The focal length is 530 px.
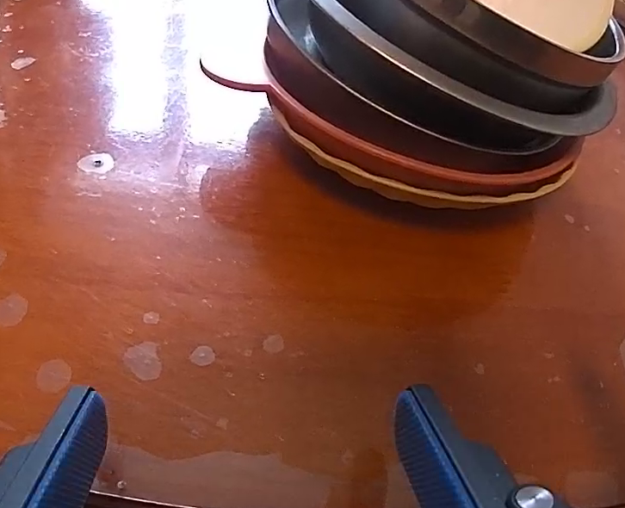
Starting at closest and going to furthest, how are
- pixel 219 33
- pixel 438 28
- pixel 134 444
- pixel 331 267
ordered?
pixel 134 444 < pixel 438 28 < pixel 331 267 < pixel 219 33

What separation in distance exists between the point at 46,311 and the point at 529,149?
16.4cm

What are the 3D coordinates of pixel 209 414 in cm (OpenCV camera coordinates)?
(-2.7, 4.3, 13.5)

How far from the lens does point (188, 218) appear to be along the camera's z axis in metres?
0.18

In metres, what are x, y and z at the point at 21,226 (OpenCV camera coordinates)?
(-0.101, -0.010, 0.164)

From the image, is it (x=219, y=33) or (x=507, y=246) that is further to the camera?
(x=219, y=33)

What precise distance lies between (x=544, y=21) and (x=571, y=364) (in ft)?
0.42

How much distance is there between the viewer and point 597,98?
17.4cm

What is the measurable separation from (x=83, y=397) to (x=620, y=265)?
0.20 meters

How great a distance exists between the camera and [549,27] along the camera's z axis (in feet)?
0.58

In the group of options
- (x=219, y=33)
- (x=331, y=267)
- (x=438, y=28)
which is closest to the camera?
(x=438, y=28)

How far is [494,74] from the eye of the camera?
0.15m

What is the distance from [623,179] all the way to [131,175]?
23.6 cm

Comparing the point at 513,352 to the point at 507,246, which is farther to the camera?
the point at 507,246

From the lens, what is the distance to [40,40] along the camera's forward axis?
0.25 metres

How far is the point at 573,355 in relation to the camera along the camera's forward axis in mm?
165

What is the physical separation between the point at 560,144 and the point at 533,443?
0.346ft

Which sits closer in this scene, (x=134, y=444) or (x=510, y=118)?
(x=134, y=444)

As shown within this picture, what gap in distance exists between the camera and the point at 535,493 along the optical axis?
0.08 m

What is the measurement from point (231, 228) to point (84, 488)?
4.06 inches

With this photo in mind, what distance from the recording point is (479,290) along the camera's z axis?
0.18 meters

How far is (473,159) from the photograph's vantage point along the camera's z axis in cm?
16.2

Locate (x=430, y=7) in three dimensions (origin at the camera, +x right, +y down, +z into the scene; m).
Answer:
(0.037, -0.073, 0.143)
